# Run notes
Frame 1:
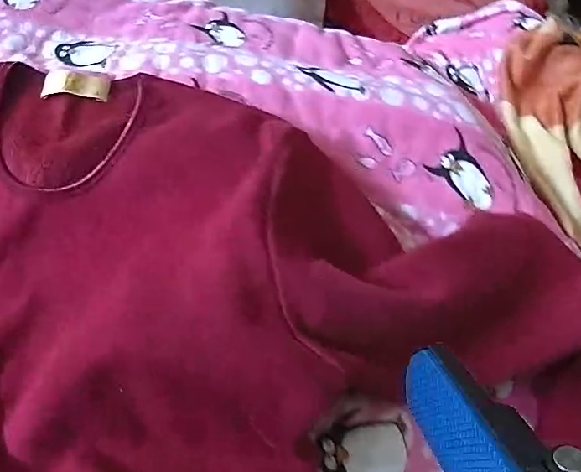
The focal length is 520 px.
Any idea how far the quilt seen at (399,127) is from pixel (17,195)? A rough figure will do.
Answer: 263 mm
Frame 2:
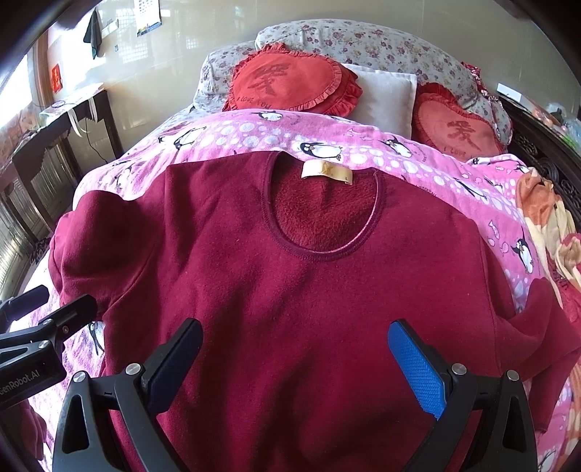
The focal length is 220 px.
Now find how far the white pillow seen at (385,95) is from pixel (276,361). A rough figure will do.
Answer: 718 mm
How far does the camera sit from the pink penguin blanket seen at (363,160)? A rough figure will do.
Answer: 223 mm
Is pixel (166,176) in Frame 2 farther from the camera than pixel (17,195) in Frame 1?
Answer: no
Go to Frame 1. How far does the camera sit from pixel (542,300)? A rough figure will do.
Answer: 292 mm
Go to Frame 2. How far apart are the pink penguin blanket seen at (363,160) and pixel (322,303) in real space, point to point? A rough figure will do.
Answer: 163 mm
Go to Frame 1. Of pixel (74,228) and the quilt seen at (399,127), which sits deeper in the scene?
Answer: the quilt seen at (399,127)
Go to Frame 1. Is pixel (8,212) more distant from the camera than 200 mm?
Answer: yes
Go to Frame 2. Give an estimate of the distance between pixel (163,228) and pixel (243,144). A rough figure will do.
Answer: 136 mm
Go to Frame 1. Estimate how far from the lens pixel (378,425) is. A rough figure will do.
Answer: 256 mm
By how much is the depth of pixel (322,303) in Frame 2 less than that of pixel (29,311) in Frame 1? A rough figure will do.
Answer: 87 mm
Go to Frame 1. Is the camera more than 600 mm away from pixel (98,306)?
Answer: no
